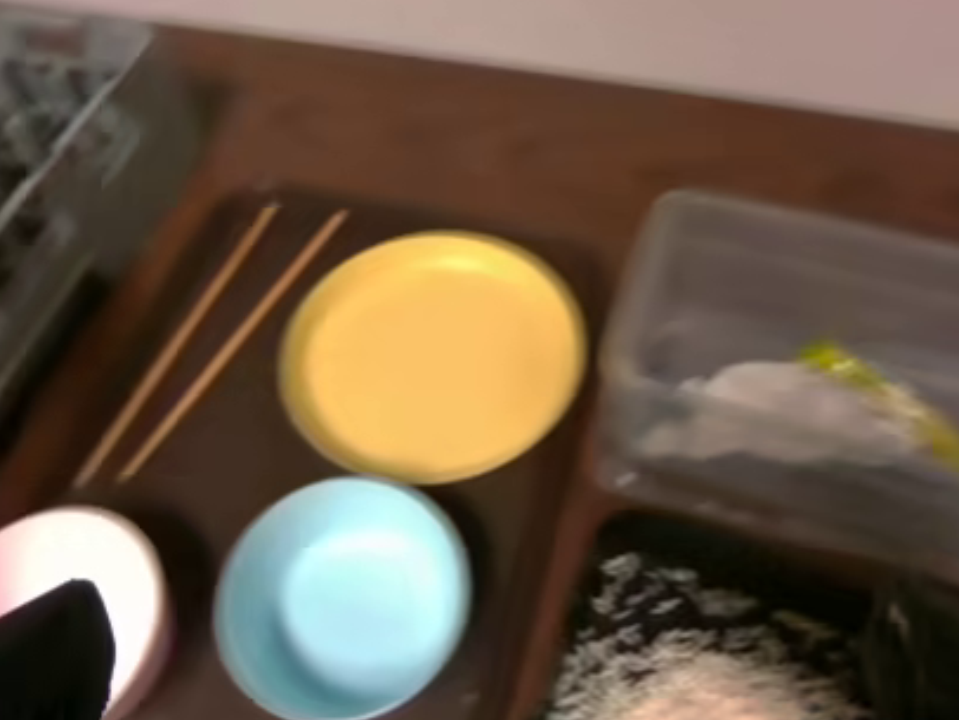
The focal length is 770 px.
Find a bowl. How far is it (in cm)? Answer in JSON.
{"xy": [341, 617], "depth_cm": 40.5}
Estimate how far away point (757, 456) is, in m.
0.40
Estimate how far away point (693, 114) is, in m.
0.62
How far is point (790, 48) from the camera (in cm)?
57.0
